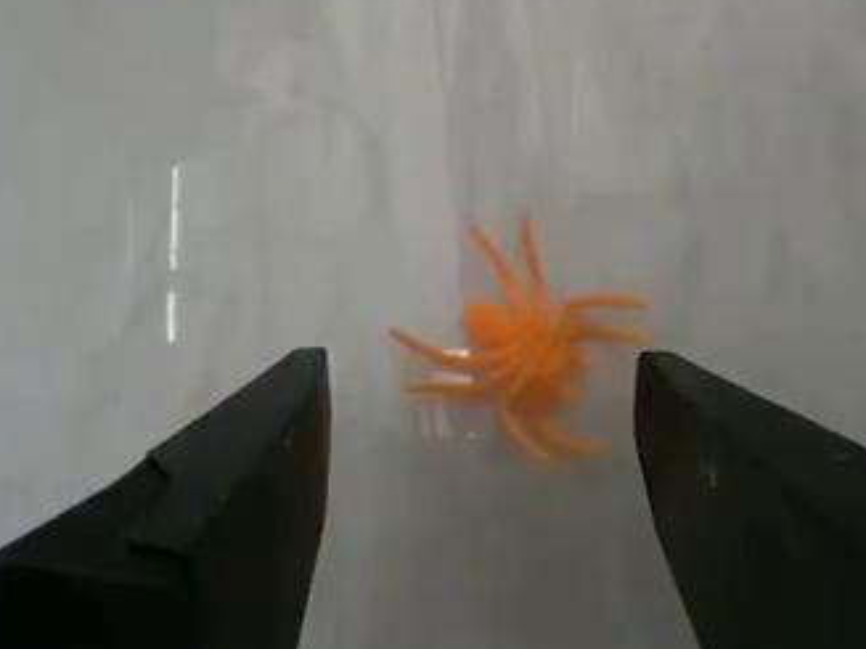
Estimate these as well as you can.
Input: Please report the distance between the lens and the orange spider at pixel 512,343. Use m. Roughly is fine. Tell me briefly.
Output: Somewhere near 0.12 m.
